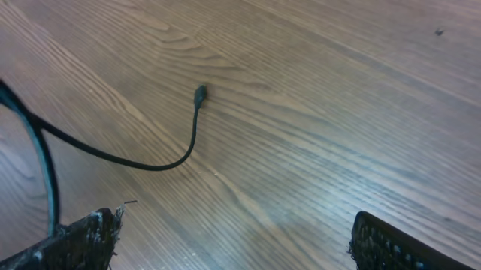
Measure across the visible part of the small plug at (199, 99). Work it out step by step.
Real size ≈ 3.3 cm
Opposite edges: (198, 108), (201, 84)
Size in the image = √((201 - 198)² + (108 - 84)²) = 24 px
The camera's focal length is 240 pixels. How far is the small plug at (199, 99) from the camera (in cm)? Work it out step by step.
Distance from the camera = focal length × real size / size in the image = 240 × 3.3 / 24 = 33.0 cm
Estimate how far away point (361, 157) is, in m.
0.253
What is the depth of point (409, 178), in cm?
23.8
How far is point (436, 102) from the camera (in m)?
0.253
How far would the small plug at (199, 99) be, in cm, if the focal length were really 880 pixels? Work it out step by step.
Distance from the camera = focal length × real size / size in the image = 880 × 3.3 / 24 = 121.0 cm
